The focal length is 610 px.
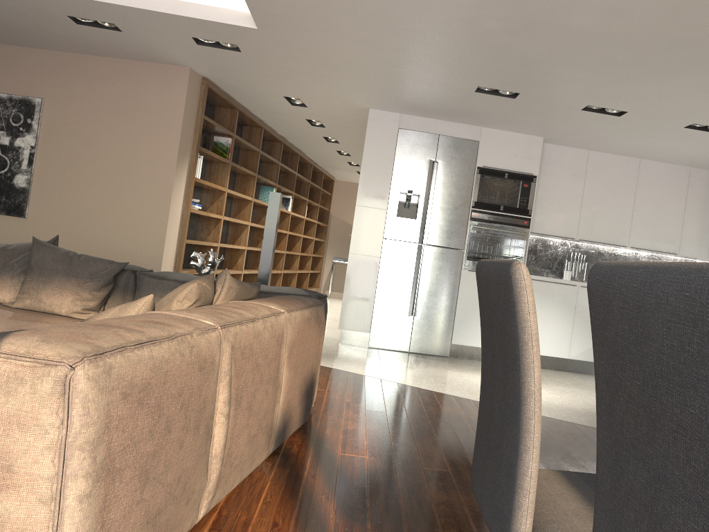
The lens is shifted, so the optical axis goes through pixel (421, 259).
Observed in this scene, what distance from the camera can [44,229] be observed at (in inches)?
231

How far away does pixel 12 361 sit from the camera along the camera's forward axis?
120cm

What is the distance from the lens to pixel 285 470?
2556mm

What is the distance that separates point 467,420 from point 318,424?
1.03m

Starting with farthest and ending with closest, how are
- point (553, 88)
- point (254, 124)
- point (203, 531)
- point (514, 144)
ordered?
point (254, 124) → point (514, 144) → point (553, 88) → point (203, 531)

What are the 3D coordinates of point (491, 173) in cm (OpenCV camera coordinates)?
(76, -93, 656)

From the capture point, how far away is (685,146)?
20.2ft

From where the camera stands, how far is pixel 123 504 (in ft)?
4.47

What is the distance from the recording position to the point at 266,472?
251 centimetres

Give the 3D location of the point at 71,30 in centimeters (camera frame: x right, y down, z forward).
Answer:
(-298, -195, 520)

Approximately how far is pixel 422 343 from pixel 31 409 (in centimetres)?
539

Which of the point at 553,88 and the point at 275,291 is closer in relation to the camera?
the point at 275,291

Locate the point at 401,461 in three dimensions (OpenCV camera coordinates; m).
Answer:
(-0.10, 0.95, 2.88)

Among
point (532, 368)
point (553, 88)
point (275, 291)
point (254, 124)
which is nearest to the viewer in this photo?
point (532, 368)

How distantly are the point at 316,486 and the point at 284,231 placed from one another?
750 centimetres

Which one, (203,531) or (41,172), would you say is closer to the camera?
(203,531)

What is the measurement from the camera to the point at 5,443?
1184mm

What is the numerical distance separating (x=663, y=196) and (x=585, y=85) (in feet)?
9.16

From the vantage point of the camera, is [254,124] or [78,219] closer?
[78,219]

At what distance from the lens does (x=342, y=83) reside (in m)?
5.63

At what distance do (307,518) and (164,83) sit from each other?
4960 mm

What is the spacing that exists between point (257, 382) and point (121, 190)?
4.43 meters

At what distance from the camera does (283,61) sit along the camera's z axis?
5.21 meters
